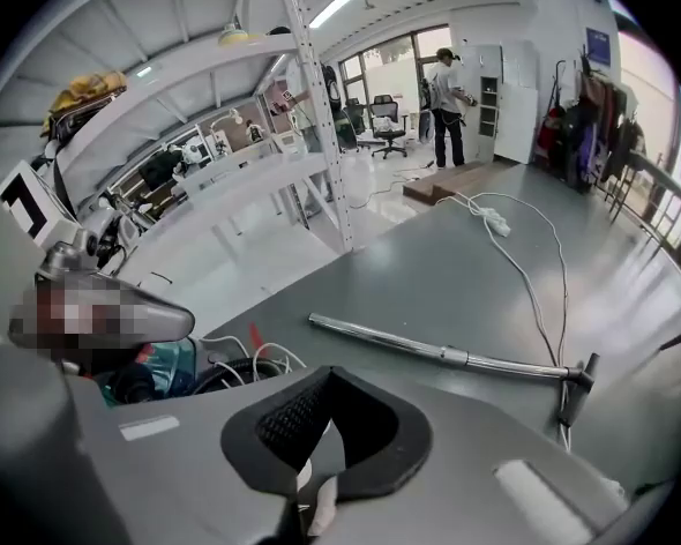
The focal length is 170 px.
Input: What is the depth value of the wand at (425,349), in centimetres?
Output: Approximately 40.8 centimetres
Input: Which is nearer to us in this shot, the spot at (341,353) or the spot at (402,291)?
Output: The spot at (341,353)
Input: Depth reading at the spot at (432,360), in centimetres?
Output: Approximately 39.3 centimetres
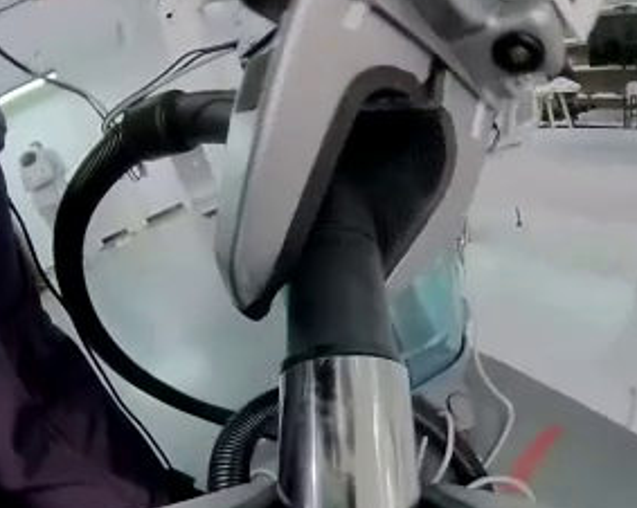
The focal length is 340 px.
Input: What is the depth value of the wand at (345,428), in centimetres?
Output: Approximately 8.6 centimetres
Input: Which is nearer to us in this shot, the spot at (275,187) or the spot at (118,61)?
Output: The spot at (275,187)
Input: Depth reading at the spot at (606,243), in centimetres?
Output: Approximately 110.4 centimetres
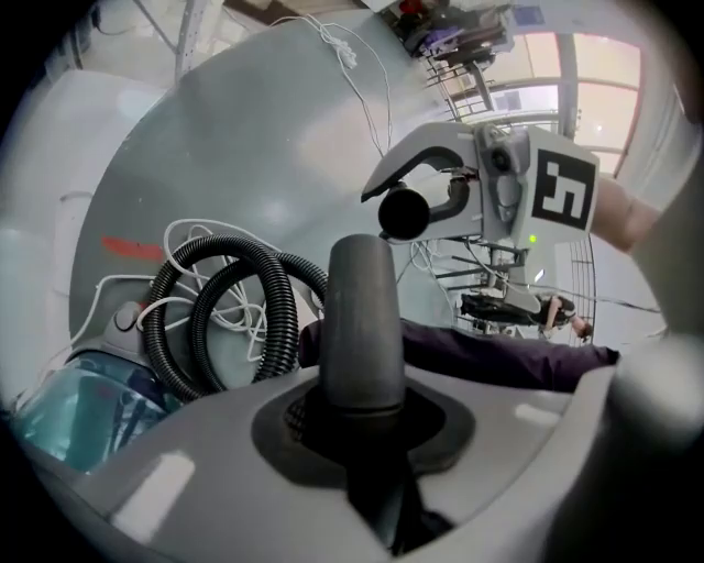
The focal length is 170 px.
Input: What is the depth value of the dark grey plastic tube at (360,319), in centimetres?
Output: Approximately 8.2 centimetres
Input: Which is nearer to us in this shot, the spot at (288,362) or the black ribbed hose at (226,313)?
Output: The spot at (288,362)
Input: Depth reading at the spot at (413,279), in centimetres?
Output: Approximately 97.5 centimetres
